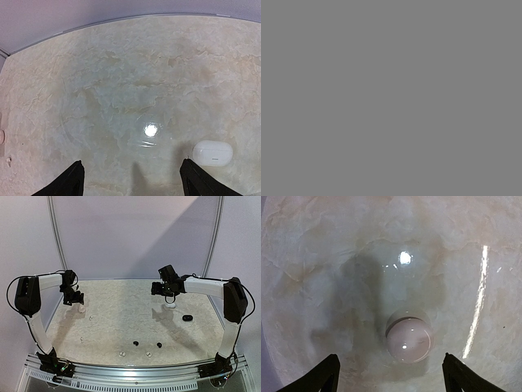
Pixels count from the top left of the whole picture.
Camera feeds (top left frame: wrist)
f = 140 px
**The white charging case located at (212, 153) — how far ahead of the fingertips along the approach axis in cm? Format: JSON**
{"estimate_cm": 5.5}

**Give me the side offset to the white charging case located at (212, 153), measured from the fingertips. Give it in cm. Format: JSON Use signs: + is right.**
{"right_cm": 11.8}

